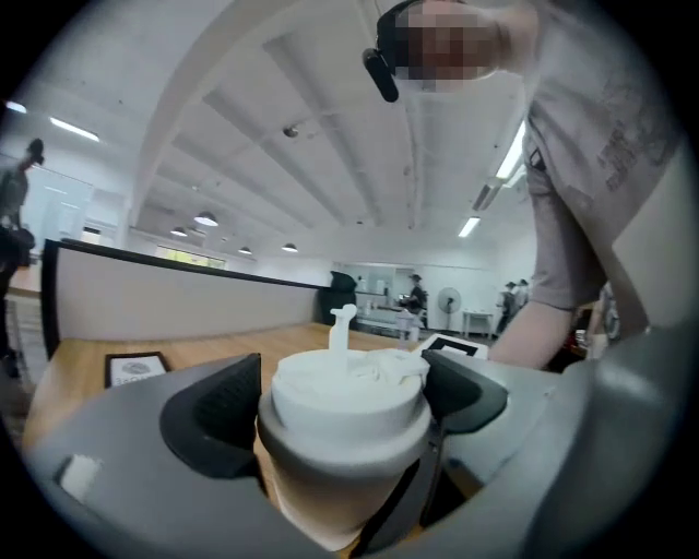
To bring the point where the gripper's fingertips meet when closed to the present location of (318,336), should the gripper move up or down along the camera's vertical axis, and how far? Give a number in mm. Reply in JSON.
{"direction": "down", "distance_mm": 244}

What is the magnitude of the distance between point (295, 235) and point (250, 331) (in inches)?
268.06

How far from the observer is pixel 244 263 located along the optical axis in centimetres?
643.0

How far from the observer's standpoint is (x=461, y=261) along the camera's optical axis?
4.935m

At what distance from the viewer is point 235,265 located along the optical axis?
6.399 metres

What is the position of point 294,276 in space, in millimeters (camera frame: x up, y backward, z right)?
(8, -6253, -1998)

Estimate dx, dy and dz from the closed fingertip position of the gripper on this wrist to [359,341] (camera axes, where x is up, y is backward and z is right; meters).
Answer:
(-0.268, -0.677, 0.063)

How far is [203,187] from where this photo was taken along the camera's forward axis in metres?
3.705

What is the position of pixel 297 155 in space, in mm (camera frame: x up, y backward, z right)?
(2686, -3073, -1056)

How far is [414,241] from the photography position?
5591mm

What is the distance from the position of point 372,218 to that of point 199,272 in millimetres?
5452

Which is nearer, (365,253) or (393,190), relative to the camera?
(393,190)

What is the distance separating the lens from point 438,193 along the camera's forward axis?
350.3cm

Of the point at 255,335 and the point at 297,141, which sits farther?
the point at 297,141

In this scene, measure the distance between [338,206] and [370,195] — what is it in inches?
54.53

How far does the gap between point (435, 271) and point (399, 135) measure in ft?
14.428

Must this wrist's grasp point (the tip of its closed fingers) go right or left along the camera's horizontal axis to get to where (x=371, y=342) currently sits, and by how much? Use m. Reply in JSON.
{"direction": "right", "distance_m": 0.122}

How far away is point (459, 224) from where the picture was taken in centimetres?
462.9

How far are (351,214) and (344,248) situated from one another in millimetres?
1314

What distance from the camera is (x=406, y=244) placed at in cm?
568.1

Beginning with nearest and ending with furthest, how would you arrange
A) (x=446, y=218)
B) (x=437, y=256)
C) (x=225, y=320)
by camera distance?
1. (x=225, y=320)
2. (x=446, y=218)
3. (x=437, y=256)

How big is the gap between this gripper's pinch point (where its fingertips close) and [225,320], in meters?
0.708

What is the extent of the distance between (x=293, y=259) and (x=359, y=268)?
8.741 feet

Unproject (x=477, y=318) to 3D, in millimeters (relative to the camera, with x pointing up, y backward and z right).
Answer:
(-1332, -4376, 4251)

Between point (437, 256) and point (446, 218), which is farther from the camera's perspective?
point (437, 256)

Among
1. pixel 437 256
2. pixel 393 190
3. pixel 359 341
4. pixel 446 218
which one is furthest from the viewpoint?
pixel 437 256

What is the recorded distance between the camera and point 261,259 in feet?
21.378
